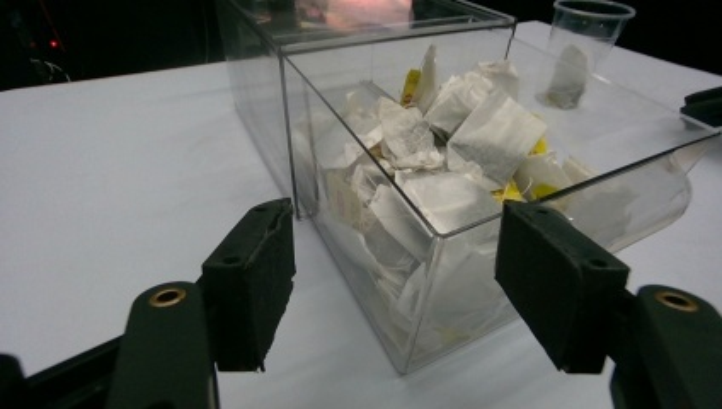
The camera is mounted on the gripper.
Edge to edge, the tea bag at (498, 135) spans 38 mm.
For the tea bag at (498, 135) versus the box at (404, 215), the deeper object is the tea bag.
